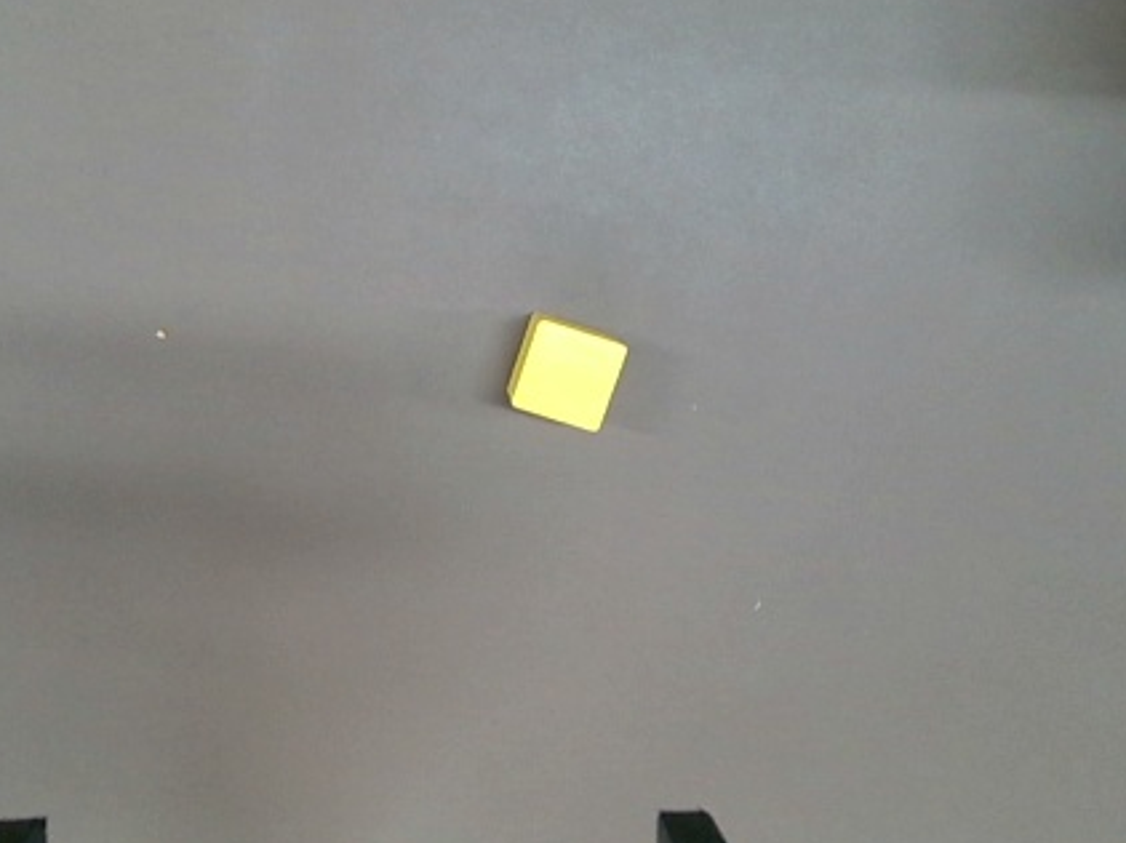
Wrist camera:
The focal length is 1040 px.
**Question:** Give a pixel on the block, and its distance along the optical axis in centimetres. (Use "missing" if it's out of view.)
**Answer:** 569,374, 54.8 centimeters

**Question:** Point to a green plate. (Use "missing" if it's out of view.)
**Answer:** missing

